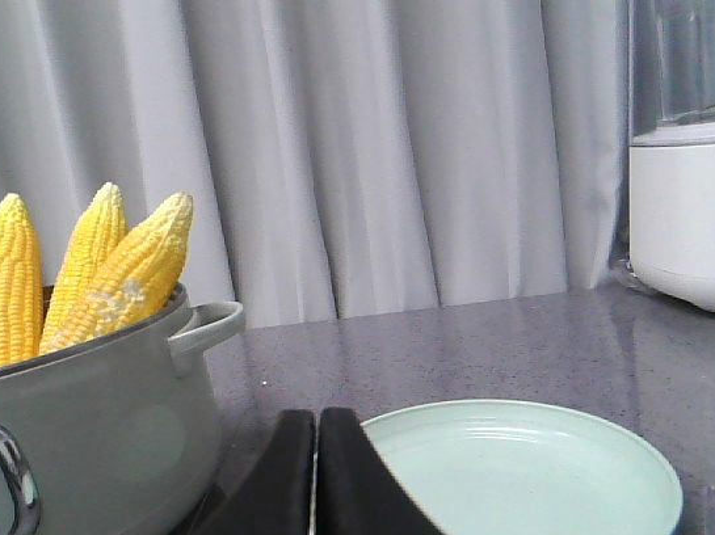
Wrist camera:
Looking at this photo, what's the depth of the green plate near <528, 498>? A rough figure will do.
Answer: Approx. 37 centimetres.
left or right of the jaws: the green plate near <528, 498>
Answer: Right.
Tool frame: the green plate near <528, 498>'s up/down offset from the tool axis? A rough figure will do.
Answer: Down: 17 centimetres.
